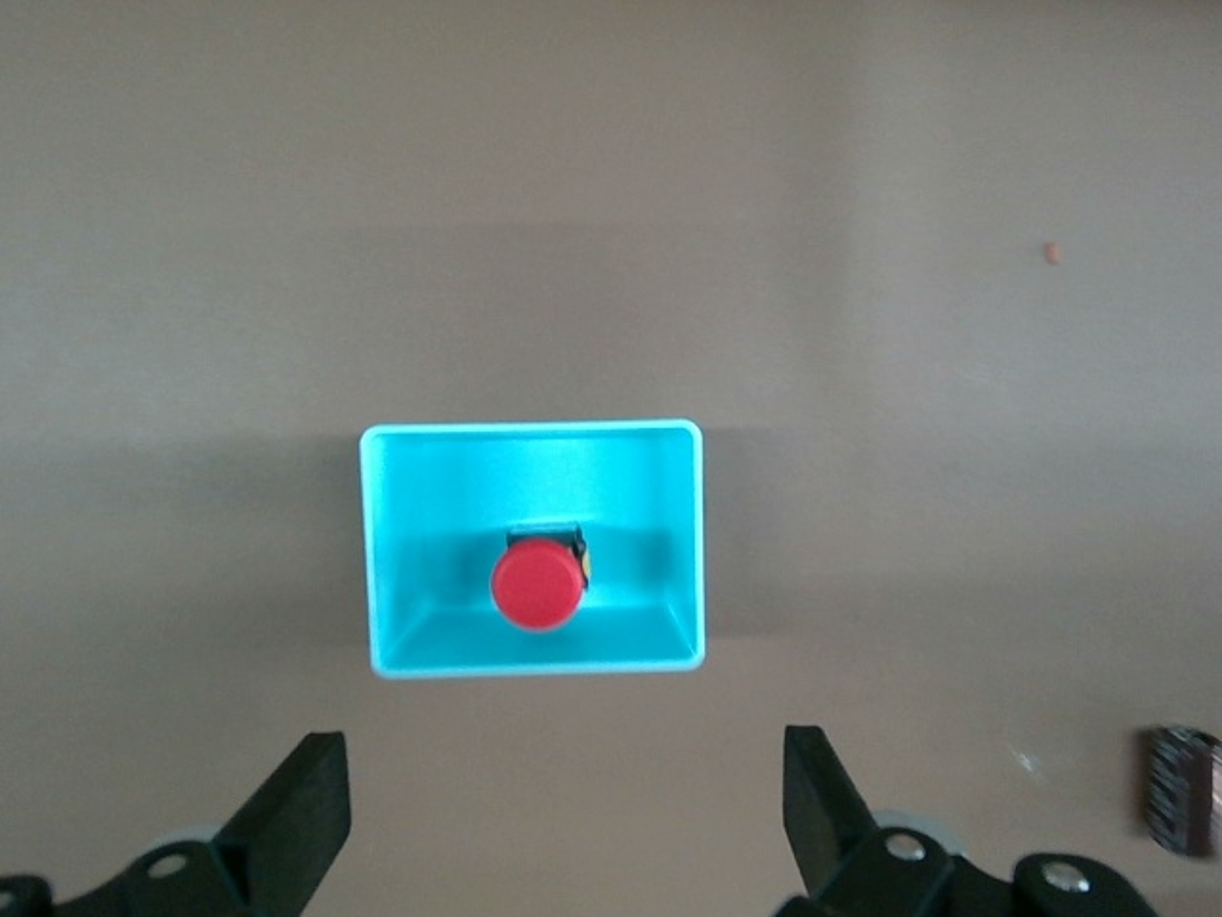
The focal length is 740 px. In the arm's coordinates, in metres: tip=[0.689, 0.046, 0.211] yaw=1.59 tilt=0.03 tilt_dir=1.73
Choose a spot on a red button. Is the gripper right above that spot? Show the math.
Red button: at (537, 577)
Where the gripper would land: (584, 588)
Error right in the picture ≈ -0.019 m
Error up in the picture ≈ 0.004 m
Picture right, in the arm's axes = (cos(yaw), sin(yaw)) = (cos(1.59), sin(1.59)) = (-0.019, 1.000)
Picture up, in the arm's axes = (-sin(yaw), cos(yaw)) = (-1.000, -0.019)
Move = error right * picture right + error up * picture up = -0.019 * (-0.019, 1.000) + 0.004 * (-1.000, -0.019) = (-0.004, -0.019) m
Target = tip + move = (0.689, 0.046) + (-0.004, -0.019) = (0.685, 0.027) m
Distance to move = sqrt((-0.004)^2 + (-0.019)^2) = 0.019 m
Lined up (within 0.02 m)? 0.019 < 0.02, so yes
